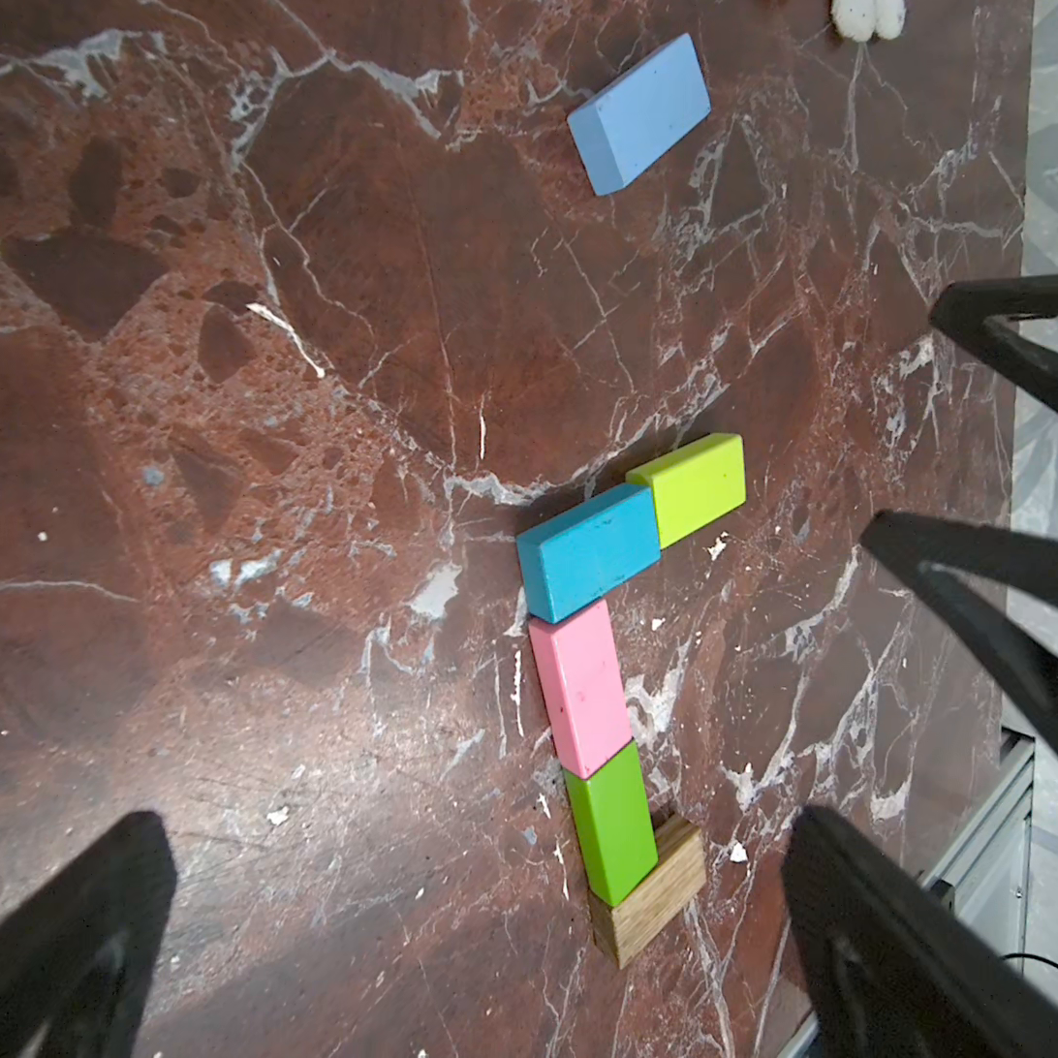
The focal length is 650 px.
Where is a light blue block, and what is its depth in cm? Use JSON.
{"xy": [628, 127], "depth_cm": 23.3}
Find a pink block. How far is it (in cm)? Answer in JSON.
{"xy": [575, 656], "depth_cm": 24.1}
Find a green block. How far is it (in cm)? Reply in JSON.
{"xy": [608, 797], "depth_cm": 25.9}
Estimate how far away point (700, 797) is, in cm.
32.2
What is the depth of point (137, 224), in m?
0.160
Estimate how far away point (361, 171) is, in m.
0.192
